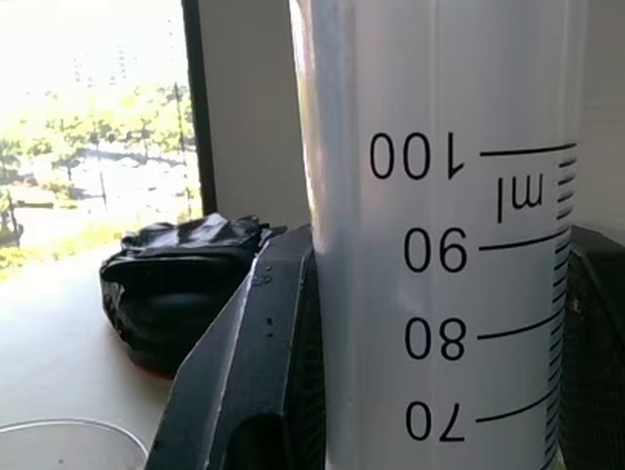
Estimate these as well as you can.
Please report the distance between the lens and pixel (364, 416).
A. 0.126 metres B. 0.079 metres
B. 0.079 metres
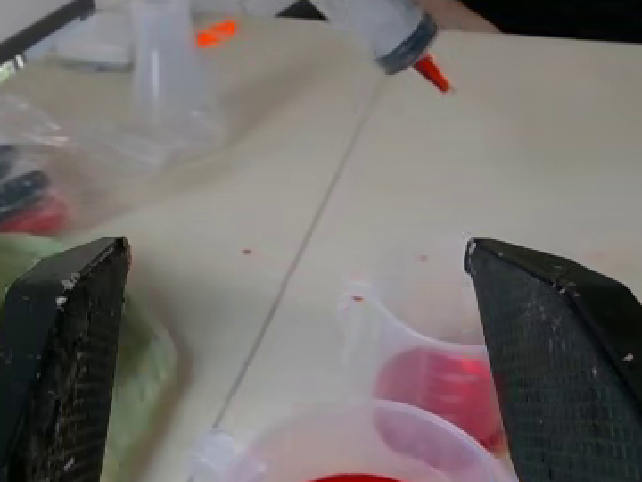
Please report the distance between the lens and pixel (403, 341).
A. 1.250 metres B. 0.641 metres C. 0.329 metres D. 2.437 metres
C. 0.329 metres
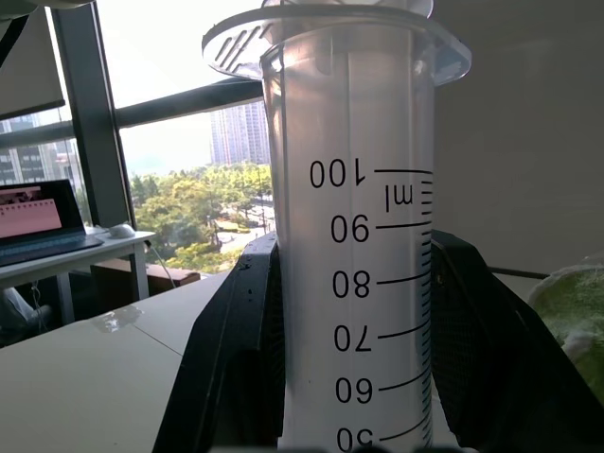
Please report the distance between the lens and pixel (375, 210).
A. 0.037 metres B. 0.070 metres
B. 0.070 metres
